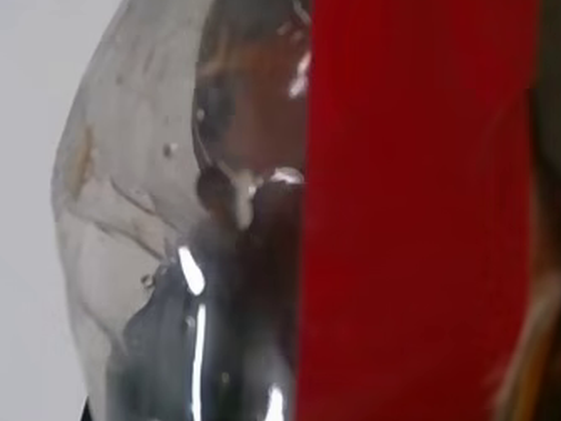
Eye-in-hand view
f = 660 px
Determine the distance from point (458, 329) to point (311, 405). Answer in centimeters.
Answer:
About 2.3 cm, straight-line.
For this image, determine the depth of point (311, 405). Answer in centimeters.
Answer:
I'd say 6.6 cm.
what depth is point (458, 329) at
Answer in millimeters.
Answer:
Looks like 79 mm.
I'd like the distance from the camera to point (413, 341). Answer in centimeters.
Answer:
Point (413, 341) sits about 7.6 cm away.
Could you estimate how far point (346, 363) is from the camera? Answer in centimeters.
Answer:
I'd estimate 7.1 cm.
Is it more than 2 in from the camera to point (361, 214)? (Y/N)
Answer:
Y.
